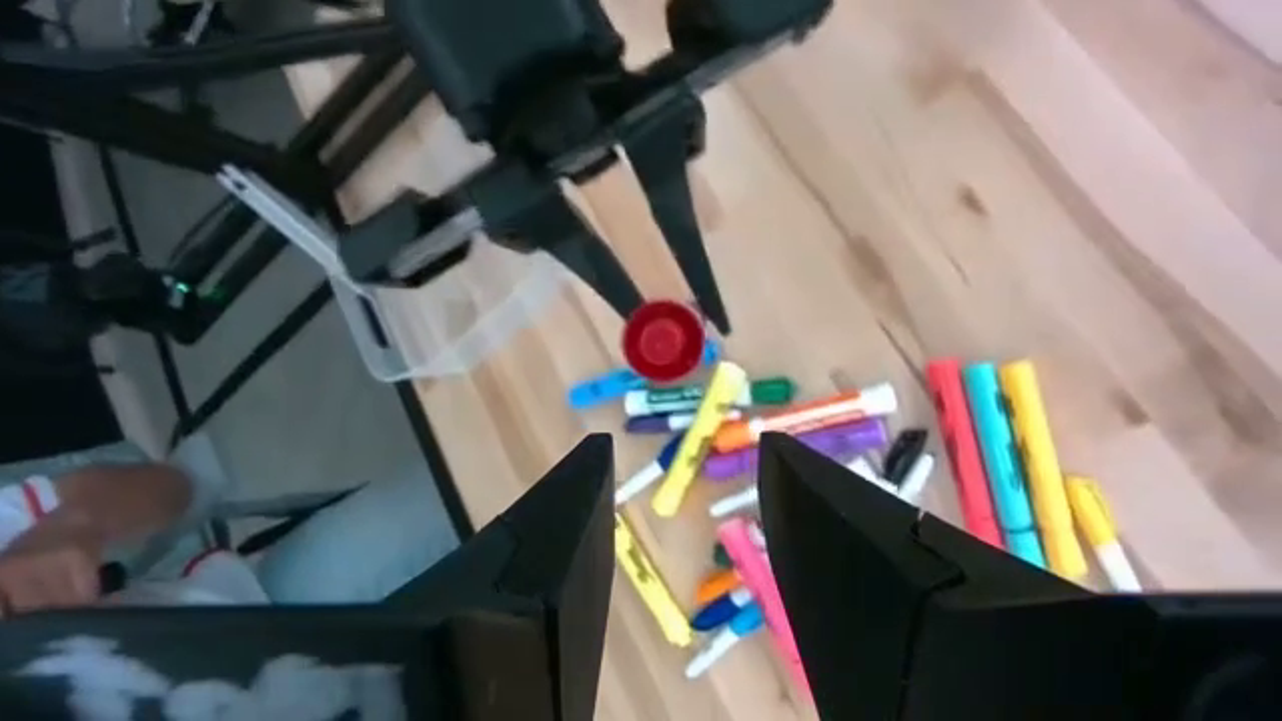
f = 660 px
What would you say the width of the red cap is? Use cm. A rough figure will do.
2

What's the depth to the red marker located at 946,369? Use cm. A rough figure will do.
38

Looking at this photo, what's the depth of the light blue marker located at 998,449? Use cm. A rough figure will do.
36

